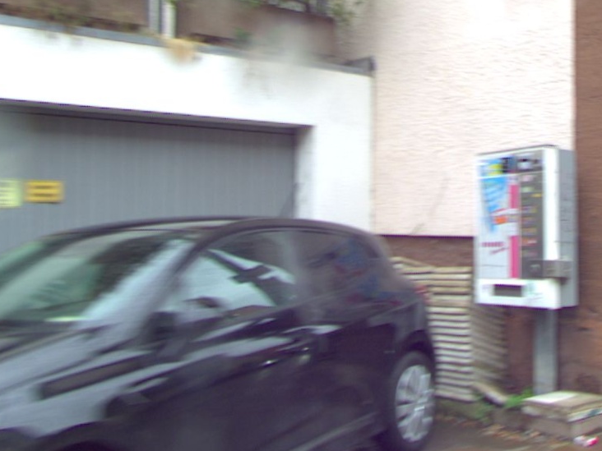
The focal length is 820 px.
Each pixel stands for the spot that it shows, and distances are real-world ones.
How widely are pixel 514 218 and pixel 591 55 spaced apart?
3.98ft

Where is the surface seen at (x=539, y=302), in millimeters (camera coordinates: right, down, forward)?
(1560, 487, 5200)

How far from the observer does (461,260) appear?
6.51 m

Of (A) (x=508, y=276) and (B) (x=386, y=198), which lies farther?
(B) (x=386, y=198)

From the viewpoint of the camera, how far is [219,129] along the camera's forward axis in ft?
22.5

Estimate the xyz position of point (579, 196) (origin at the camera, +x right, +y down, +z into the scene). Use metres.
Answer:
(1.93, -0.19, 5.47)

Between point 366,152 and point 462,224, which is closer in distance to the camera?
point 462,224

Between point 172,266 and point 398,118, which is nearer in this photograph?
point 172,266

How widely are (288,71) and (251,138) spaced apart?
63 cm

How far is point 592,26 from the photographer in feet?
17.6

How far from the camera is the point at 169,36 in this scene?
20.6 ft

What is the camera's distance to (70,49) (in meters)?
5.94

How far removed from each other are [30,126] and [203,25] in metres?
1.56

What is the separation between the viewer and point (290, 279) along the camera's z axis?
165 inches

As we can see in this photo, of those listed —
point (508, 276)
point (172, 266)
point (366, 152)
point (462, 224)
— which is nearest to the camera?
point (172, 266)

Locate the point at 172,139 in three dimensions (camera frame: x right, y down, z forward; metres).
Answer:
(-1.00, -0.66, 6.62)

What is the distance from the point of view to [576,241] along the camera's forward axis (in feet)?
17.2

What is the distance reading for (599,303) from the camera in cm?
536

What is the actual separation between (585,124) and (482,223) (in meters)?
0.97

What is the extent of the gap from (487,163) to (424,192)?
1.30m

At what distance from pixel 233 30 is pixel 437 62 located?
5.59 ft

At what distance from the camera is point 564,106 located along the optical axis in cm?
559

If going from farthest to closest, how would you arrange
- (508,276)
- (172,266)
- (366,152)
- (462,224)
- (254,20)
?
(366,152) > (254,20) > (462,224) > (508,276) > (172,266)
